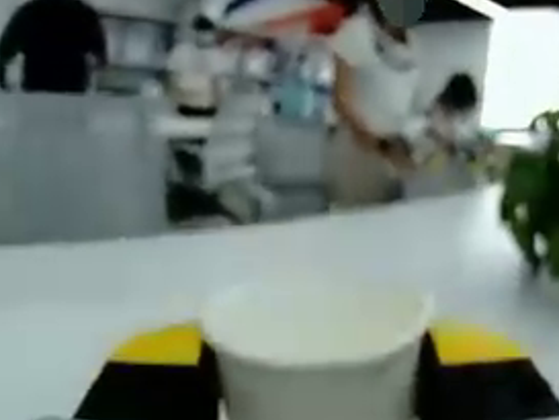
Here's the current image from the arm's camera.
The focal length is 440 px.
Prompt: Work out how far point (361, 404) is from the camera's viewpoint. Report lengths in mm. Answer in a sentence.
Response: Seen from the camera, point (361, 404) lies at a depth of 88 mm.

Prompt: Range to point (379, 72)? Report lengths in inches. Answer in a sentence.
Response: Seen from the camera, point (379, 72) lies at a depth of 55.1 in.

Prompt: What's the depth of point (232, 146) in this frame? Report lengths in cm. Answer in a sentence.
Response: Point (232, 146) lies at roughly 245.5 cm from the camera.

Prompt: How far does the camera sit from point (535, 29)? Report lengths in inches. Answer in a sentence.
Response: Point (535, 29) lies at roughly 186.3 in from the camera.

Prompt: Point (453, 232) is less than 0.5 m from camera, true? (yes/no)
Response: no

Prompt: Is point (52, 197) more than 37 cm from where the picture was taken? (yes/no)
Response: yes

